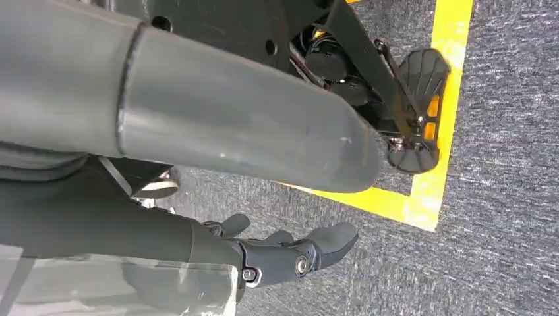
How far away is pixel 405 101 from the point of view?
0.326 metres

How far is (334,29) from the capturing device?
22.7 centimetres

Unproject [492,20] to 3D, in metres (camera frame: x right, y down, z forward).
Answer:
(0.236, -0.155, 0.313)

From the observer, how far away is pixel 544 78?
287mm

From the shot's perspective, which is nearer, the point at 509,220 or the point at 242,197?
the point at 509,220

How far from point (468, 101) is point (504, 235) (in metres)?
0.156

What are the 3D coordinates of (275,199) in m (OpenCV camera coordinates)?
(-0.008, 0.082, 0.588)

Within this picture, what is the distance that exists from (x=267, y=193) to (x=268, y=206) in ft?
0.086

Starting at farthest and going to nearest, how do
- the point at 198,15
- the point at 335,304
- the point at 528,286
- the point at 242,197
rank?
the point at 242,197, the point at 335,304, the point at 528,286, the point at 198,15

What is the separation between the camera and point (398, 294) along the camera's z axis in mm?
403

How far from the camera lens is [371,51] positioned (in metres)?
0.260

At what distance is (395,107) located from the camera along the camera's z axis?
0.313 meters

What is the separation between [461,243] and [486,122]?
14.6cm

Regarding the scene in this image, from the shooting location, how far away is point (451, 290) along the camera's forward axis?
0.349m

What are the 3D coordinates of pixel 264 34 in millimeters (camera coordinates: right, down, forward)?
(-7, -61, 138)

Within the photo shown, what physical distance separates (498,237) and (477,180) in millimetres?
67

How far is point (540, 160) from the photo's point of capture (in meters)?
0.290

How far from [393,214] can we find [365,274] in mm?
110

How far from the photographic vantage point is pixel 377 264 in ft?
1.412

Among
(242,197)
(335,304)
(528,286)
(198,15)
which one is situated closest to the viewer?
(198,15)

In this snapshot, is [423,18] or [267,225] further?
[267,225]

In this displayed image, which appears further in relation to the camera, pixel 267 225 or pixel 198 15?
pixel 267 225

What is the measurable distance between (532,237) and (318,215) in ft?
0.952
